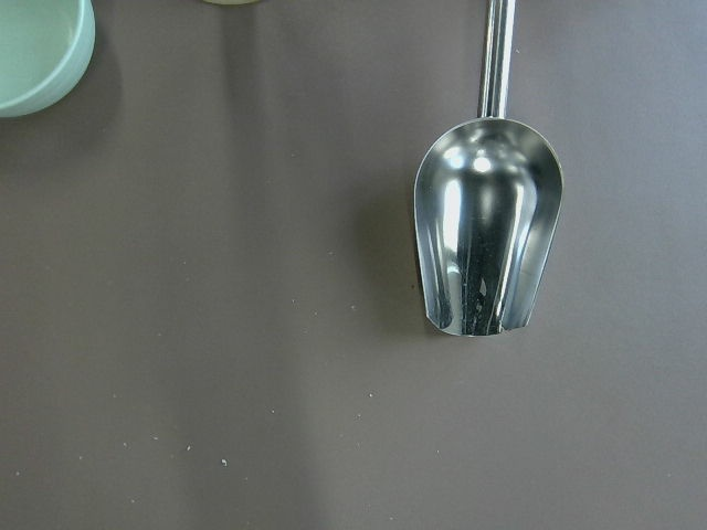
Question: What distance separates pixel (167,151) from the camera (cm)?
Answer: 37.7 cm

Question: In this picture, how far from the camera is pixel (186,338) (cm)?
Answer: 36.8 cm

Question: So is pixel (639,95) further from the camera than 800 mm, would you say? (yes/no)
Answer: no

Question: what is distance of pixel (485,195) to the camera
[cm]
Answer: 35.4 cm

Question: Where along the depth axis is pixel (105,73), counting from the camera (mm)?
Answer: 381 mm

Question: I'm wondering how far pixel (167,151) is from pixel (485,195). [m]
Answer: 0.233 m

